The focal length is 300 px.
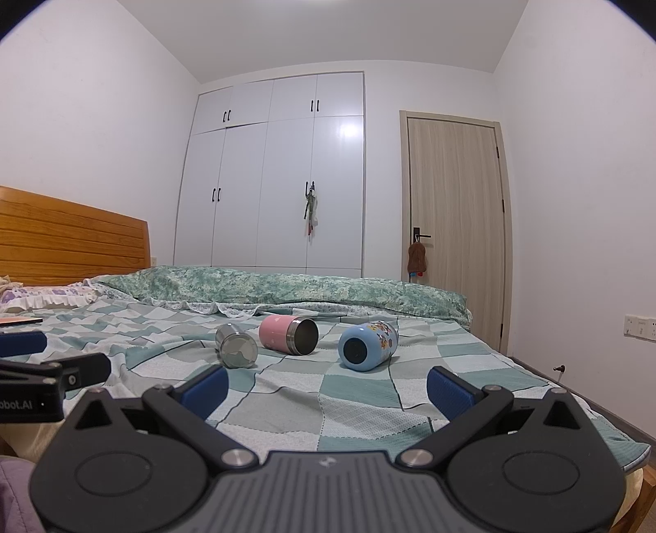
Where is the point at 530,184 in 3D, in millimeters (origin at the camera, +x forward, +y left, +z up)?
(1742, -1461, 807)

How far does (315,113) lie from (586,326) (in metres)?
2.53

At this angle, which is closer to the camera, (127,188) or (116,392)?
(116,392)

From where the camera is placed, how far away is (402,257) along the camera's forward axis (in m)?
2.21

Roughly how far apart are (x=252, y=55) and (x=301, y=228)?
1.82 m

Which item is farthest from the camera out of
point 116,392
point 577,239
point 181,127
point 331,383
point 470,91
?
point 181,127

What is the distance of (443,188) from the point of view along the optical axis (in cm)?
215.3

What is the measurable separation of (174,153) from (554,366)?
3.42 meters

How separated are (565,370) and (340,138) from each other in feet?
7.64

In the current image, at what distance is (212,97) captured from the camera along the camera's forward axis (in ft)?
8.02

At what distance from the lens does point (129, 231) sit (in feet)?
6.08

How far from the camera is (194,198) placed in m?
2.48

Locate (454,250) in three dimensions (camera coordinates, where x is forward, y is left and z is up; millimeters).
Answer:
(2155, -955, 348)

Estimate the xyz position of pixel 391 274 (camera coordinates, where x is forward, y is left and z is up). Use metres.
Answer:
(2.229, -0.465, 0.159)

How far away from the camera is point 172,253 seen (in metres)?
2.50

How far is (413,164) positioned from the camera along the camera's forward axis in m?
2.18

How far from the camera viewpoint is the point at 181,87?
218.1 cm

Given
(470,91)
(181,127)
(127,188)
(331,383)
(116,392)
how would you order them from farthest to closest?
(181,127), (470,91), (127,188), (331,383), (116,392)

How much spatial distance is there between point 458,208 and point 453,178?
0.25 metres

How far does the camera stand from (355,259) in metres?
2.27

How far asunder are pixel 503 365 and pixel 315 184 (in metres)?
2.16

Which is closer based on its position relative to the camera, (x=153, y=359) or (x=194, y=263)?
(x=153, y=359)

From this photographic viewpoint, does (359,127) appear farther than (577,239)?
Yes
